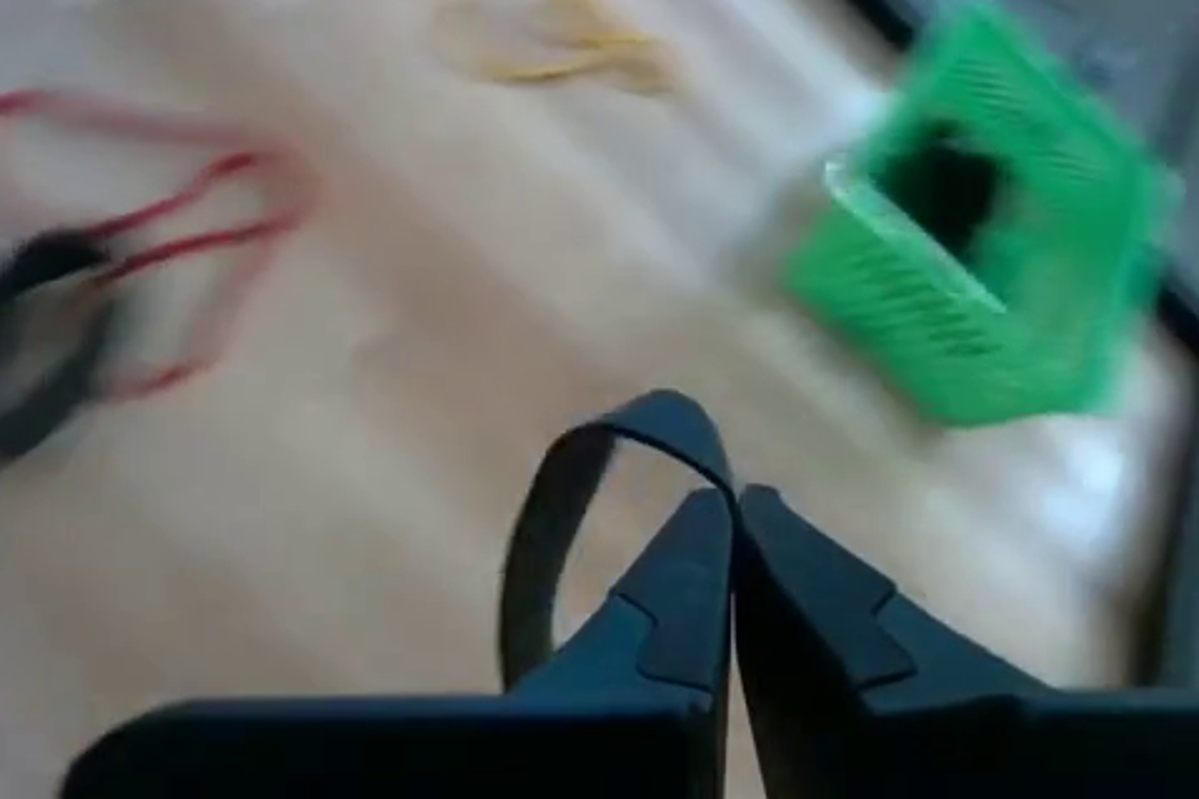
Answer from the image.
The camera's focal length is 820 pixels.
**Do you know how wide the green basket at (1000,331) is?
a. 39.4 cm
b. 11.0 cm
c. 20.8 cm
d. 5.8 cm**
b

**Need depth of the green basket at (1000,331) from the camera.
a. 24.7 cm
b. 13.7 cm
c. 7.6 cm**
a

